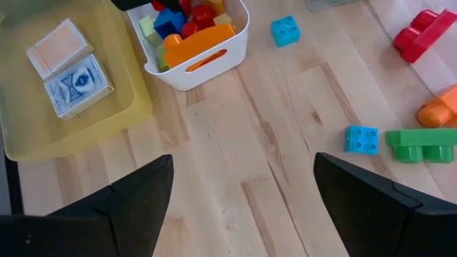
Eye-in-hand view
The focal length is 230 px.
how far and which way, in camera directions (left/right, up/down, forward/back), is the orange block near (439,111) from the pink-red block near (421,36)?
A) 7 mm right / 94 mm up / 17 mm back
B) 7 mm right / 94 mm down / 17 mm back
B

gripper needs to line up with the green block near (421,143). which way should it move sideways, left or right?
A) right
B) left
A

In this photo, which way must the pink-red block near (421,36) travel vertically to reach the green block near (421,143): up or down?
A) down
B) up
A

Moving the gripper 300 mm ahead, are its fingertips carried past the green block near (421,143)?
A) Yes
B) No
A

